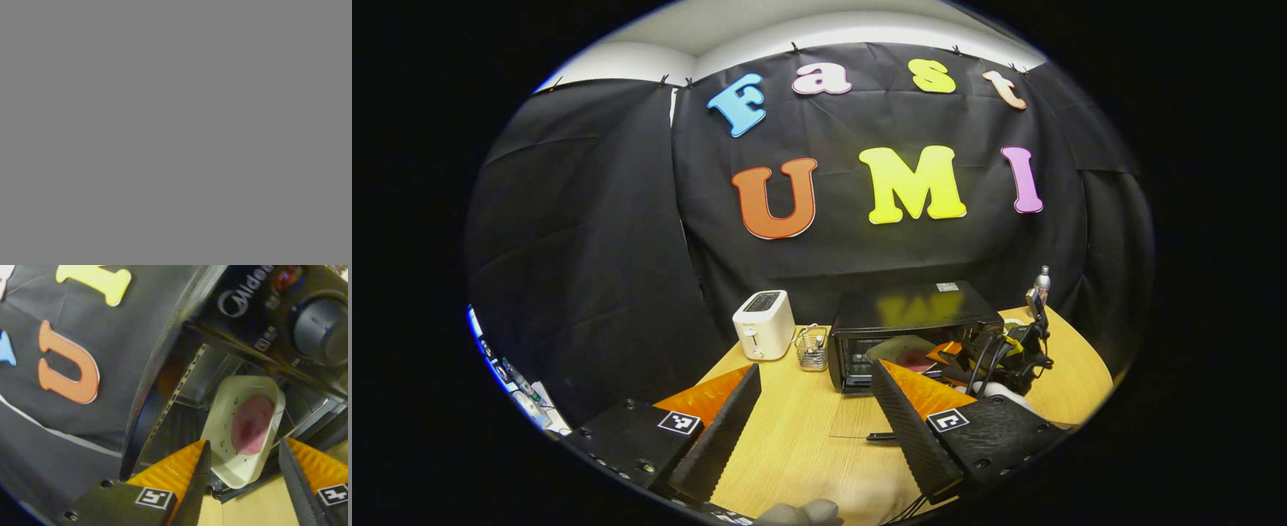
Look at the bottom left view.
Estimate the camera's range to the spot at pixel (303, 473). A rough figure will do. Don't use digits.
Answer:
eight centimetres
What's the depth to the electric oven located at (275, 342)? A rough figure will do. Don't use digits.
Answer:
eight centimetres
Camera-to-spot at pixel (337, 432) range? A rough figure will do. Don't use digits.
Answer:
fourteen centimetres
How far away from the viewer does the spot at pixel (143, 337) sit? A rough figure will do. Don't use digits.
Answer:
fifty-five centimetres
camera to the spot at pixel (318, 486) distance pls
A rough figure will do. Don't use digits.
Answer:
seven centimetres
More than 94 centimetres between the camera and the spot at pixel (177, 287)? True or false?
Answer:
false
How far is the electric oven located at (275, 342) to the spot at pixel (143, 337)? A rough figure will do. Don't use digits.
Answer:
fifty-one centimetres
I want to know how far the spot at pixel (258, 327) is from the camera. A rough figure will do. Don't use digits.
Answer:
eight centimetres
